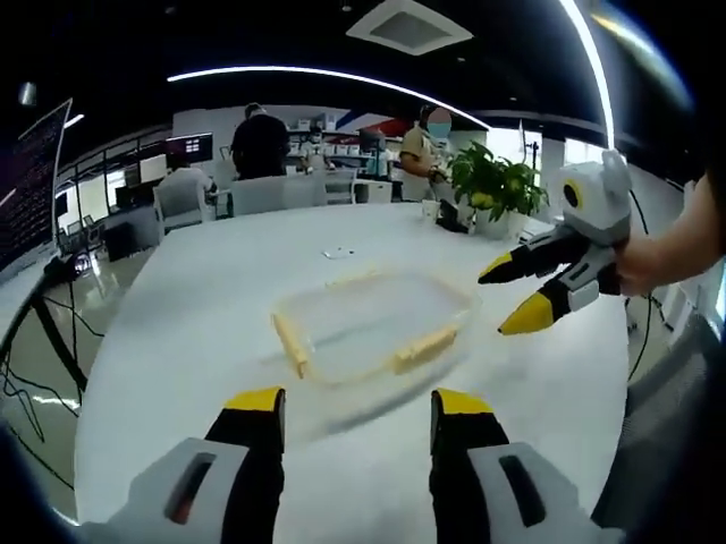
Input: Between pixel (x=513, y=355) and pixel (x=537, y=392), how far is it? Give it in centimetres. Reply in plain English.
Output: Pixel (x=537, y=392) and pixel (x=513, y=355) sit about 6.5 cm from each other.
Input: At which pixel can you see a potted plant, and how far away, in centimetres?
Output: (x=495, y=187), 65.2 cm
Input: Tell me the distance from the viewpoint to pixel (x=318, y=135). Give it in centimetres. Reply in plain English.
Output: Along the camera's viewing axis, pixel (x=318, y=135) is 429.5 cm out.
